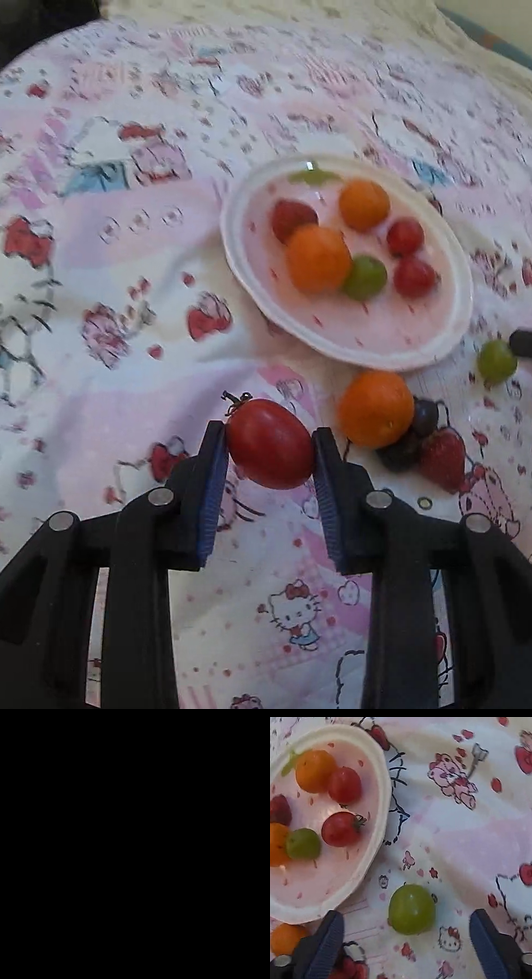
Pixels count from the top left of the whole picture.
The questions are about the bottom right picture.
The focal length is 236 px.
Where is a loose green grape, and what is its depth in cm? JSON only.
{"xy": [412, 910], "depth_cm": 14.2}
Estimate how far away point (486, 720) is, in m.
0.148
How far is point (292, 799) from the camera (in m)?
0.243
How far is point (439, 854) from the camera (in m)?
0.152
